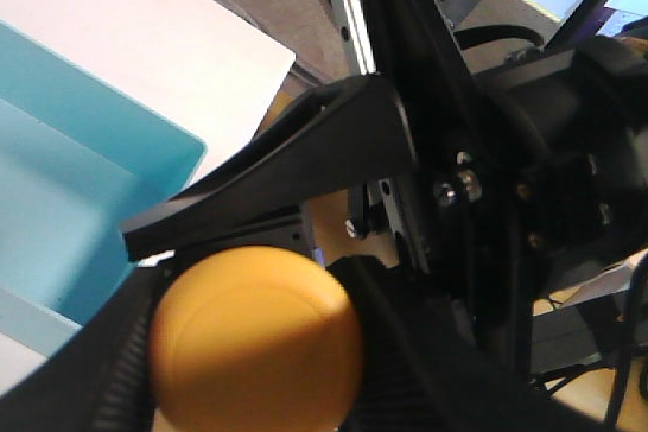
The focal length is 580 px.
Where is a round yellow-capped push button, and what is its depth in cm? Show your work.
Position in the image: (255, 344)
Endpoints: (150, 352), (361, 352)
Size in pixels = 361 - 150 = 211 px
Real size: about 3.8 cm
Distance = focal length * real size / size in pixels = 580 * 3.8 / 211 = 10.4 cm
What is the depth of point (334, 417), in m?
0.102
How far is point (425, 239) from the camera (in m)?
0.156
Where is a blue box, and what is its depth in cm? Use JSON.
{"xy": [5, 131], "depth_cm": 62.7}
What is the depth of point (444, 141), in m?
0.156
